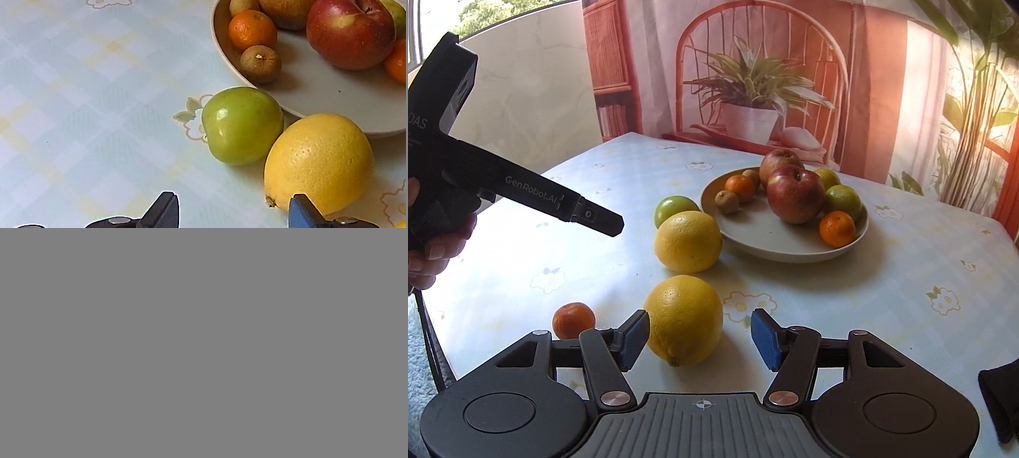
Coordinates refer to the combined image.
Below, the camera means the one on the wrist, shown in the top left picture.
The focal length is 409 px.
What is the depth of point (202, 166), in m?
0.246
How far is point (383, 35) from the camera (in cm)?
28.6
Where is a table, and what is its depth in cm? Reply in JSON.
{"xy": [22, 76], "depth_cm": 27.1}
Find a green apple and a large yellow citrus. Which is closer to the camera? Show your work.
Green apple: pixel (242, 125), depth: about 22.4 cm
Large yellow citrus: pixel (319, 162), depth: about 20.2 cm
Depths: 20.2 < 22.4
Closer to the camera: large yellow citrus
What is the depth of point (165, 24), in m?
0.335
